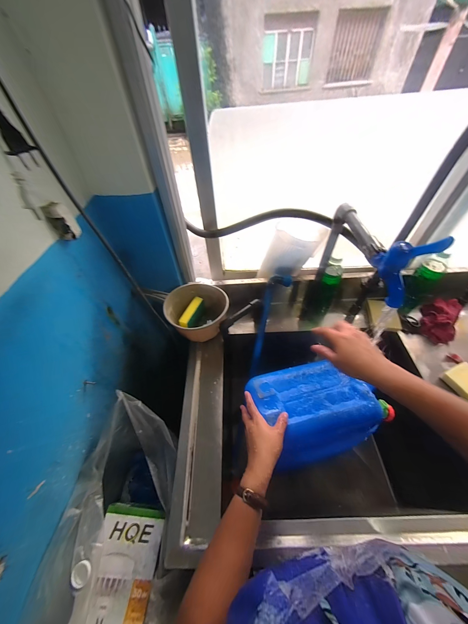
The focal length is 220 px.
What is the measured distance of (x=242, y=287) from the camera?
2.285ft

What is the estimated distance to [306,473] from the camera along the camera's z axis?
2.317 feet

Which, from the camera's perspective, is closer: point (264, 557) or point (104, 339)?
point (264, 557)

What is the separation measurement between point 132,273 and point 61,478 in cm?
45.7

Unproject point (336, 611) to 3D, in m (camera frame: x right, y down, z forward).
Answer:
(0.093, 0.272, 0.201)

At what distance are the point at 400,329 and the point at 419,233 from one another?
28.8 cm

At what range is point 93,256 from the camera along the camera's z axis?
47.8cm

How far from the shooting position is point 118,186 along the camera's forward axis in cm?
57.1

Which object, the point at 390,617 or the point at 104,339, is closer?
the point at 390,617

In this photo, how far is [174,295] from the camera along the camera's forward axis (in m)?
0.644

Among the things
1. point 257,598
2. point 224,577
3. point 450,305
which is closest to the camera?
point 257,598

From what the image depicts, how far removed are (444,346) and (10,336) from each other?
97.6 cm

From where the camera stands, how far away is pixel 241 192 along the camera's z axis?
2.038 feet

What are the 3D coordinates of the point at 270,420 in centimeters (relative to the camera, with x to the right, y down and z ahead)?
(7.6, 22.6, 46.1)

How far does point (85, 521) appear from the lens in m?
0.422

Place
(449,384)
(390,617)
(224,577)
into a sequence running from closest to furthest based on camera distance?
(390,617) < (224,577) < (449,384)

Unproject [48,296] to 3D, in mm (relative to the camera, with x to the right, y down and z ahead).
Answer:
(-319, -26, 380)

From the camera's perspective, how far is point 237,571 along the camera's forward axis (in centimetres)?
30.4

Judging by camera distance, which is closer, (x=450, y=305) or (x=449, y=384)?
(x=449, y=384)

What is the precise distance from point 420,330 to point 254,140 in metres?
0.689

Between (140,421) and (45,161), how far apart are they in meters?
0.497

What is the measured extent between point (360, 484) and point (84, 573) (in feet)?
2.464

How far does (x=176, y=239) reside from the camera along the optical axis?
62.9 centimetres
